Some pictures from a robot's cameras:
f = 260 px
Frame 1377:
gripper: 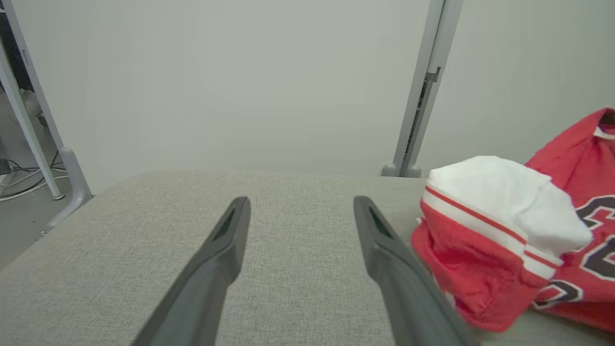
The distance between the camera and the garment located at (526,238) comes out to 17 centimeters.
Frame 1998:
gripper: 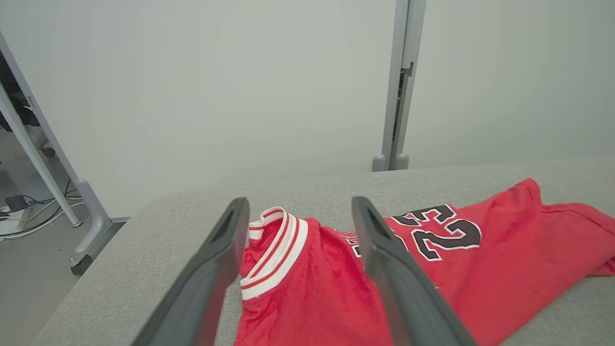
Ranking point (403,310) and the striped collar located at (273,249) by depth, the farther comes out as the striped collar located at (273,249).
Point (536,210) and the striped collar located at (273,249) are 31 centimeters apart.
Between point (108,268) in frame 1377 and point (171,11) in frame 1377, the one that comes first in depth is point (108,268) in frame 1377.
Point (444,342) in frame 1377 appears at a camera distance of 5 centimeters.
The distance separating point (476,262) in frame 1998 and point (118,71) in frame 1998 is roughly 79 centimeters.
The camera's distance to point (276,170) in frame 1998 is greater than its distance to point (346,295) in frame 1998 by 58 centimeters.
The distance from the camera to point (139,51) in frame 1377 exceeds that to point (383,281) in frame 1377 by 50 centimeters.
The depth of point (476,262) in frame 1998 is 25 centimeters.
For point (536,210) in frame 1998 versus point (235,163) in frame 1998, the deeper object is point (235,163) in frame 1998.
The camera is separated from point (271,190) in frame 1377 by 36 centimeters.
